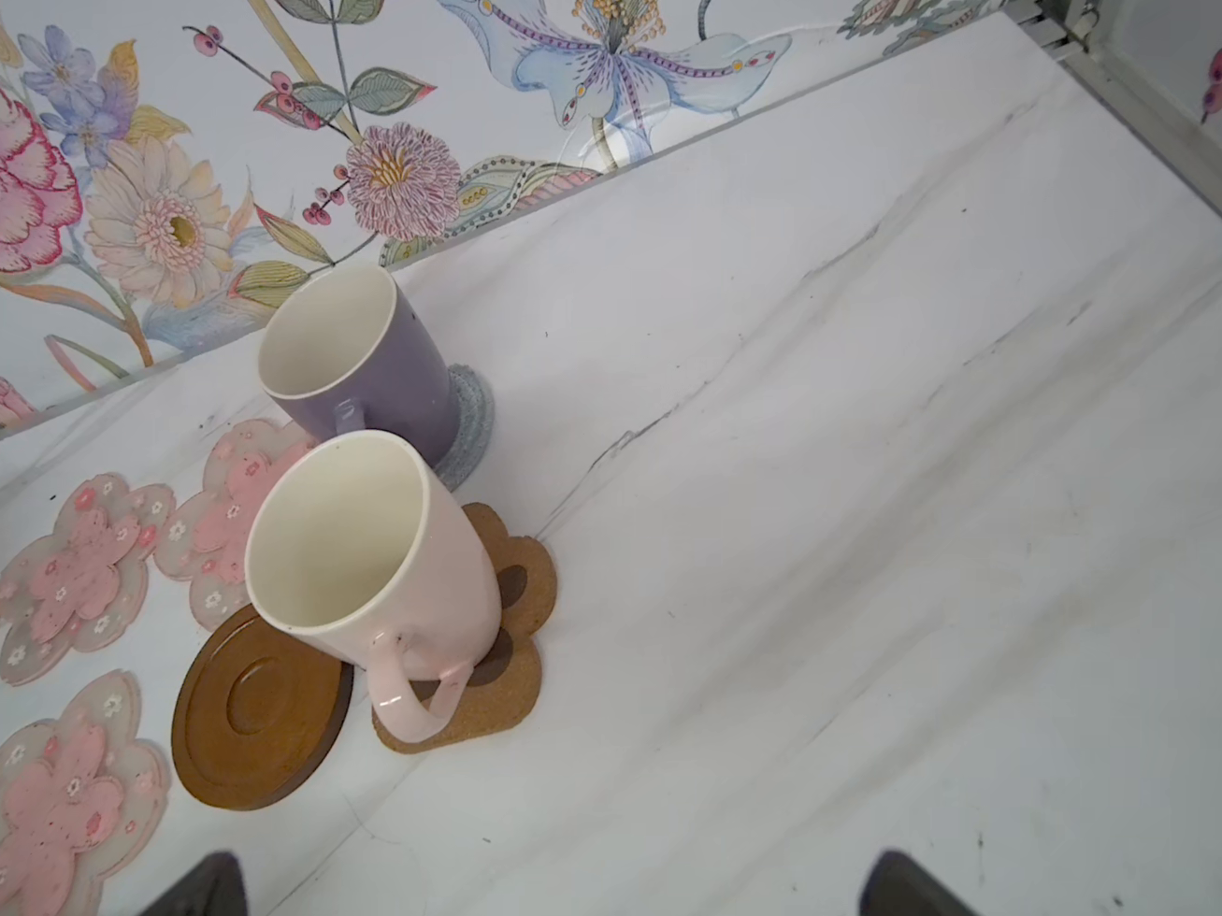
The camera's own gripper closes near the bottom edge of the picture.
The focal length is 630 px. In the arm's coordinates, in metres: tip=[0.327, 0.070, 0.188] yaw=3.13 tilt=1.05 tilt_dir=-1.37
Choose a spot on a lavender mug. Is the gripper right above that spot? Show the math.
Lavender mug: pixel (337, 317)
Spot straight below the gripper: (698, 913)
Gap right in the image ≈ -0.156 m
Gap up in the image ≈ 0.274 m
Image right, in the arm's axes = (cos(yaw), sin(yaw)) = (cos(3.13), sin(3.13)) = (-1.000, 0.012)
Image up, in the arm's axes = (-sin(yaw), cos(yaw)) = (-0.012, -1.000)
Move = gap right * image right + gap up * image up = -0.156 * (-1.000, 0.012) + 0.274 * (-0.012, -1.000) = (0.153, -0.276) m
Target = tip + move = (0.327, 0.070) + (0.153, -0.276) = (0.480, -0.206) m
Distance to move = sqrt(0.153^2 + (-0.276)^2) = 0.316 m
Lined up (within 0.02 m)? 0.316 >= 0.02, so no
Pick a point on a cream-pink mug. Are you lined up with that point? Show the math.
Cream-pink mug: pixel (368, 563)
Spot straight below the gripper: (698, 913)
Gap right in the image ≈ -0.125 m
Gap up in the image ≈ 0.131 m
Image right, in the arm's axes = (cos(yaw), sin(yaw)) = (cos(3.13), sin(3.13)) = (-1.000, 0.012)
Image up, in the arm's axes = (-sin(yaw), cos(yaw)) = (-0.012, -1.000)
Move = gap right * image right + gap up * image up = -0.125 * (-1.000, 0.012) + 0.131 * (-0.012, -1.000) = (0.123, -0.133) m
Target = tip + move = (0.327, 0.070) + (0.123, -0.133) = (0.450, -0.063) m
Distance to move = sqrt(0.123^2 + (-0.133)^2) = 0.181 m
Lined up (within 0.02 m)? 0.181 >= 0.02, so no
